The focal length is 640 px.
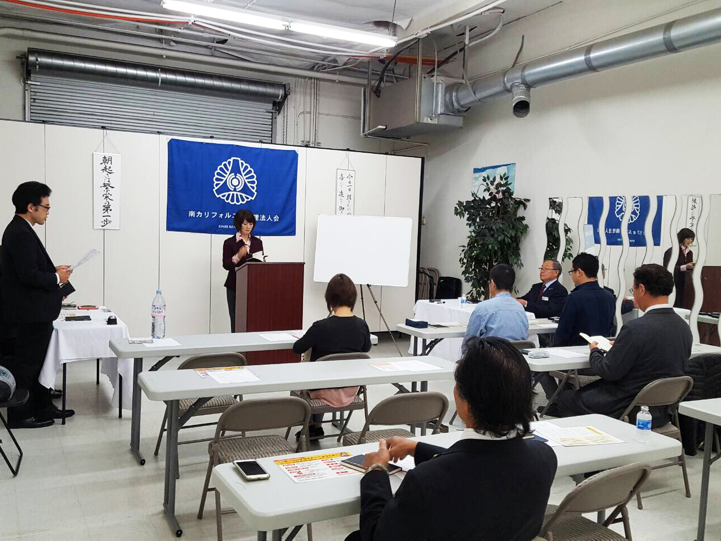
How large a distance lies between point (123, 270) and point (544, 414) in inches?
181

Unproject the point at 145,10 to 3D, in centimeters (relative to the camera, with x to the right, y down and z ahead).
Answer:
(-246, -296, 725)

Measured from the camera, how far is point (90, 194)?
6.62 m

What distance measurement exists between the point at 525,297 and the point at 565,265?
2.37 ft

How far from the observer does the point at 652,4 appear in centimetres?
599

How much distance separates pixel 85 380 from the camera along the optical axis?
18.9 ft

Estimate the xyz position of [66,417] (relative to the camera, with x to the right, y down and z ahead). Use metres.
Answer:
(-2.13, 1.06, 4.59)

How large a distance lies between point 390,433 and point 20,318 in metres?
2.55

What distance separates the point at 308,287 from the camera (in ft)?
25.8

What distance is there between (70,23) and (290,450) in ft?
20.8

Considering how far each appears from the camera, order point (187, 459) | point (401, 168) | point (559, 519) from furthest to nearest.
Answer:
point (401, 168) → point (187, 459) → point (559, 519)

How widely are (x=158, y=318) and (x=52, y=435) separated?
1017 millimetres

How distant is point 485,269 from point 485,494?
617 centimetres

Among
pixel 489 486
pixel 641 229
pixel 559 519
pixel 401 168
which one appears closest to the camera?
pixel 489 486

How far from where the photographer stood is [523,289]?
758cm

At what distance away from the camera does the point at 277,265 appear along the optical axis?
581cm

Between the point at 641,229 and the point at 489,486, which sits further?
the point at 641,229

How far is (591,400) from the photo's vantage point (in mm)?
3731

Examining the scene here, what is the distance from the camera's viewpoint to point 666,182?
19.6 ft

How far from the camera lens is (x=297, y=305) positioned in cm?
593

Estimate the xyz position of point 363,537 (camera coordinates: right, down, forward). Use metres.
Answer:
(0.01, 0.70, 1.68)

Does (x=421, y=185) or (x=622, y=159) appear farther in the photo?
(x=421, y=185)

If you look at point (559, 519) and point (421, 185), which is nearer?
point (559, 519)
